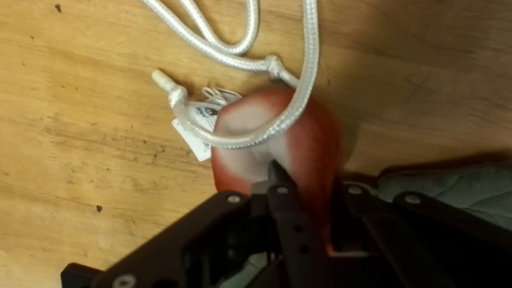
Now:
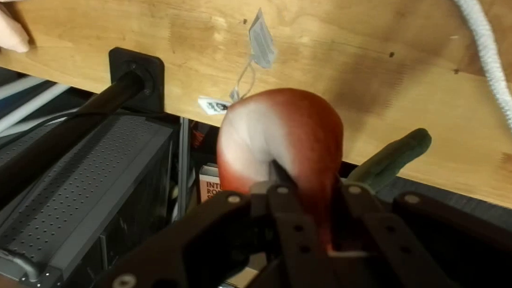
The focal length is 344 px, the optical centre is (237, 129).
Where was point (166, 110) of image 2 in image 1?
out of view
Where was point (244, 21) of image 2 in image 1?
hidden
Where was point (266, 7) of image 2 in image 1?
hidden
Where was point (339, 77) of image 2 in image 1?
out of view
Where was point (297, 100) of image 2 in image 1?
moved
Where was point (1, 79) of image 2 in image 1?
out of view
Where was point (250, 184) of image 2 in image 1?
moved
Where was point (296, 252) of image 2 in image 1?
on the gripper
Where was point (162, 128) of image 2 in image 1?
hidden
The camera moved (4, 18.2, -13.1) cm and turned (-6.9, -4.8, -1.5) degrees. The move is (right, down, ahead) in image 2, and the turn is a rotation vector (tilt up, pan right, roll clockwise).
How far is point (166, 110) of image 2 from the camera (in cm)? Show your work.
Same point in image 1: out of view, so can't triangulate
Depth ≈ 48.0 cm
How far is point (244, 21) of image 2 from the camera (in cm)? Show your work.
Same point in image 1: hidden, so can't triangulate
Depth ≈ 38.3 cm
